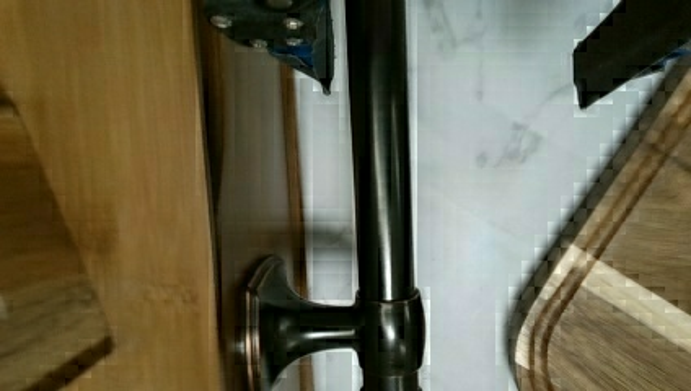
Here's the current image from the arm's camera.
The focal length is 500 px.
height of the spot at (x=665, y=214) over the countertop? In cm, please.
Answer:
1.6 centimeters
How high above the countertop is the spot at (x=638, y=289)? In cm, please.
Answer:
1.5 centimeters
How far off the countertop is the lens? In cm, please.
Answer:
26.1 centimeters
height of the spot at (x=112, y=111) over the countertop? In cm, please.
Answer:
12.8 centimeters
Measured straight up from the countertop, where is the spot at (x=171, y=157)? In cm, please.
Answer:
12.7 centimeters
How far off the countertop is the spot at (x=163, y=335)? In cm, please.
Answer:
12.7 centimeters
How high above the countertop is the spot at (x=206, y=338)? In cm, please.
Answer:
12.6 centimeters
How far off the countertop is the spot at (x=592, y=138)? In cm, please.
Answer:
0.0 centimeters
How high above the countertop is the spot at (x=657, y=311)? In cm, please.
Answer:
1.5 centimeters
